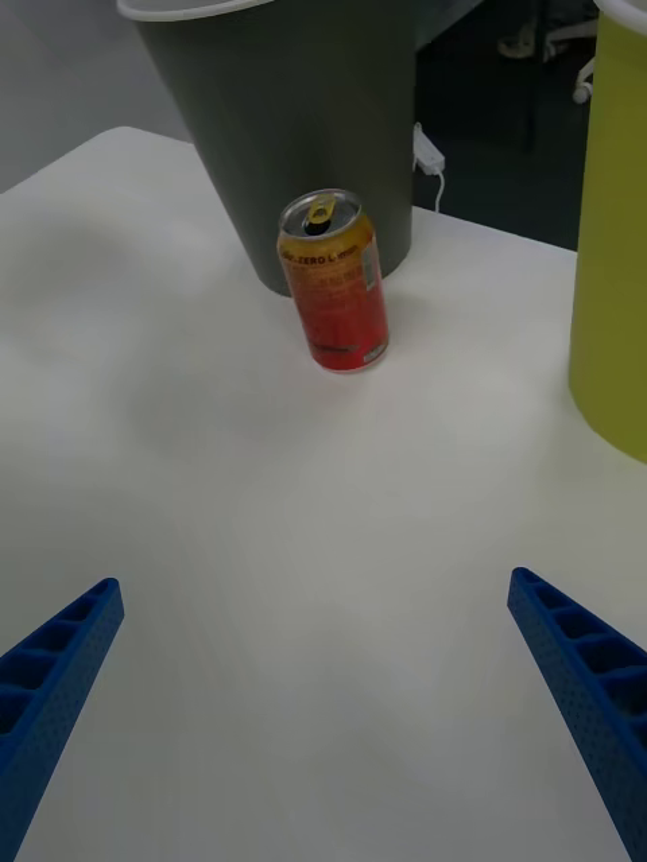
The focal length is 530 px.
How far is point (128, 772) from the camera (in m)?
0.277
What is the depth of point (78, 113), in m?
1.304
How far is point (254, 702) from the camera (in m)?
0.288
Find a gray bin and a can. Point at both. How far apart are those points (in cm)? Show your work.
Gray bin: pixel (270, 105), depth ≈ 34.3 cm
Can: pixel (329, 252), depth ≈ 33.2 cm
Gap in the image plane ≈ 10.8 cm
Depth gap = 34.3 - 33.2 = 1.1 cm
Total distance = √(gap in the image plane² + depth gap²) = √(10.8² + 1.1²) = 10.9 cm
